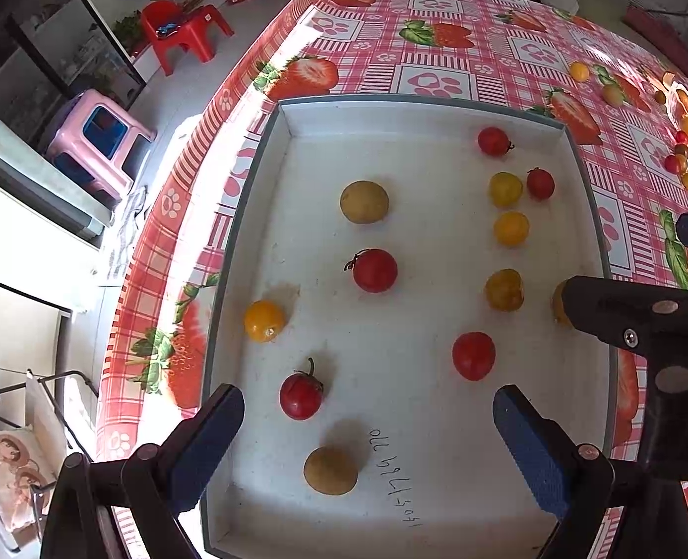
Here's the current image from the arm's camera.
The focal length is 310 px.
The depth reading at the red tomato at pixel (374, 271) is 6 in.
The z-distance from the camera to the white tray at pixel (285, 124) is 8 in.
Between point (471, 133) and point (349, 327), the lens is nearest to point (349, 327).
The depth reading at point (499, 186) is 6 in.
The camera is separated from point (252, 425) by 6 in.
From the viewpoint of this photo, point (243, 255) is 7 in away.
